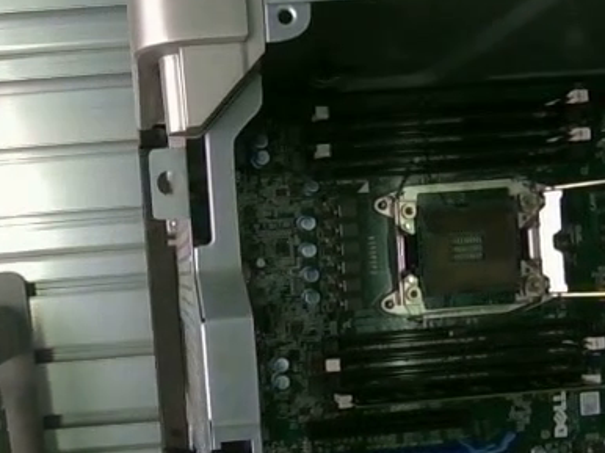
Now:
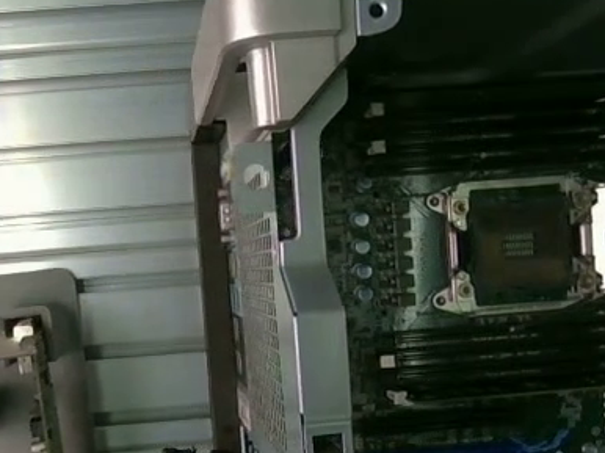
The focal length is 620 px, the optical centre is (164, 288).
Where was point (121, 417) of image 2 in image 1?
[71, 420]
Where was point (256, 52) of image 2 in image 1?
[167, 58]
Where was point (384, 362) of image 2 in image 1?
[330, 366]
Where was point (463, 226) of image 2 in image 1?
[410, 229]
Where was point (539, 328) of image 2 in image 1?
[488, 331]
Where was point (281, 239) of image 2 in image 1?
[195, 245]
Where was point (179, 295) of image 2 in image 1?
[129, 298]
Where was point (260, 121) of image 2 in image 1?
[173, 127]
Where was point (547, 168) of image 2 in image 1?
[495, 171]
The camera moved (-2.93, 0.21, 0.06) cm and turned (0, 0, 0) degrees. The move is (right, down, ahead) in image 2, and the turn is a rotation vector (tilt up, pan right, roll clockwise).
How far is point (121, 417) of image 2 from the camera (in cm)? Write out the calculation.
In image 1: (71, 420)
Lens distortion: small
Without the rotation = (71, 420) rotated by (0, 0, 0) degrees = (71, 420)
Disparity in x = 71 - 121 = -50 px
Pixels from centre = 71 - 164 = -93 px
Depth = (focal length × move right - pixels from centre × move ahead) / disparity = (620 × (-2.93) - (-93) × 0.06) / (-50) = (-1816.6 - (-5.58)) / (-50) = -1811.02 / (-50) = 36.2 cm
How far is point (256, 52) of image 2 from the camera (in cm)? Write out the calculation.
In image 1: (167, 58)
Lens distortion: small
Without the rotation = (167, 58) rotated by (0, 0, 0) degrees = (167, 58)
Disparity in x = 167 - 256 = -89 px
Pixels from centre = 167 - 164 = 3 px
Depth = (focal length × move right - pixels from centre × move ahead) / disparity = (620 × (-2.93) - 3 × 0.06) / (-89) = (-1816.6 - 0.18) / (-89) = -1816.78 / (-89) = 20.4 cm
